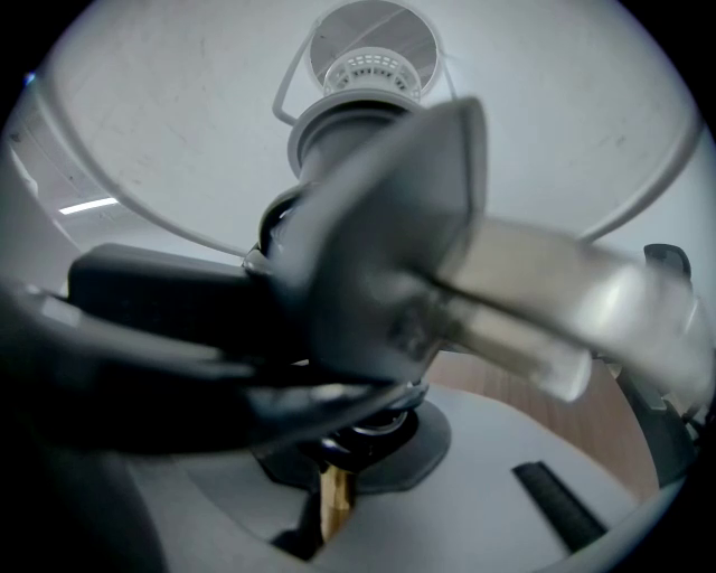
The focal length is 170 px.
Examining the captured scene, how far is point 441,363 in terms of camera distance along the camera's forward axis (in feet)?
1.78

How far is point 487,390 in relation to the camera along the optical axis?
1.197ft

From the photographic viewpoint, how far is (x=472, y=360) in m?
0.51

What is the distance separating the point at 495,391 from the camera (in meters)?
0.35

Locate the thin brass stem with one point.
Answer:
(331,501)

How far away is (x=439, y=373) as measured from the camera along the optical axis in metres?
0.50

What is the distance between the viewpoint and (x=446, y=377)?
1.522 ft
